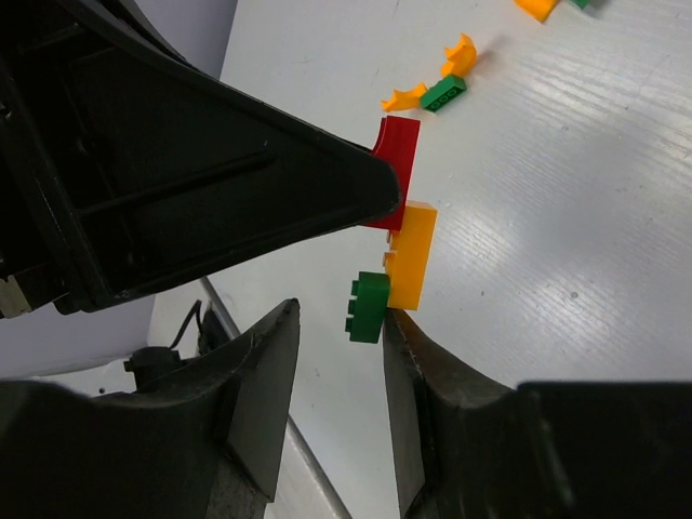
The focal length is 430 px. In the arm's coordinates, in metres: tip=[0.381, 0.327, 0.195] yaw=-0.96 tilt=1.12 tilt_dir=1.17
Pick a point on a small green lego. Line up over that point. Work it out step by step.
Small green lego: pixel (371, 289)
Spot straight below the gripper: (557, 285)
Error right in the image ≈ 0.021 m, ignoring height (the point only appears left of the landing spot because of the viewpoint)
Error up in the image ≈ 0.010 m
Image right, in the arm's axes = (cos(yaw), sin(yaw)) = (cos(-0.96), sin(-0.96)) = (0.574, -0.819)
Image up, in the arm's axes = (-sin(yaw), cos(yaw)) = (0.819, 0.574)
Move = error right × image right + error up × image up = 0.021 × (0.574, -0.819) + 0.010 × (0.819, 0.574) = (0.020, -0.011) m
Goal = tip + move = (0.381, 0.327) + (0.020, -0.011) = (0.401, 0.316) m
Distance to move = √(0.020² + (-0.011)²) = 0.023 m
Already lined up (within 0.02 m)? 0.023 ≥ 0.02, so no
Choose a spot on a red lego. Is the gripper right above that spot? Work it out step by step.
Red lego: pixel (397, 140)
Spot straight below the gripper: (557, 285)
Error right in the image ≈ 0.036 m, ignoring height (the point only appears left of the landing spot because of the viewpoint)
Error up in the image ≈ 0.051 m
Image right, in the arm's axes = (cos(yaw), sin(yaw)) = (cos(-0.96), sin(-0.96)) = (0.574, -0.819)
Image up, in the arm's axes = (-sin(yaw), cos(yaw)) = (0.819, 0.574)
Move = error right × image right + error up × image up = 0.036 × (0.574, -0.819) + 0.051 × (0.819, 0.574) = (0.062, 0.000) m
Goal = tip + move = (0.381, 0.327) + (0.062, 0.000) = (0.443, 0.327) m
Distance to move = √(0.062² + 0.000²) = 0.062 m
Lined up (within 0.02 m)? 0.062 ≥ 0.02, so no
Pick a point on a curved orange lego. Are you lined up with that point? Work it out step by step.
Curved orange lego: pixel (402, 100)
Spot straight below the gripper: (557, 285)
Error right in the image ≈ -0.103 m
Error up in the image ≈ 0.138 m
Image right, in the arm's axes = (cos(yaw), sin(yaw)) = (cos(-0.96), sin(-0.96)) = (0.574, -0.819)
Image up, in the arm's axes = (-sin(yaw), cos(yaw)) = (0.819, 0.574)
Move = error right × image right + error up × image up = -0.103 × (0.574, -0.819) + 0.138 × (0.819, 0.574) = (0.054, 0.164) m
Goal = tip + move = (0.381, 0.327) + (0.054, 0.164) = (0.435, 0.491) m
Distance to move = √(0.054² + 0.164²) = 0.173 m
Lined up (within 0.02 m)? 0.173 ≥ 0.02, so no
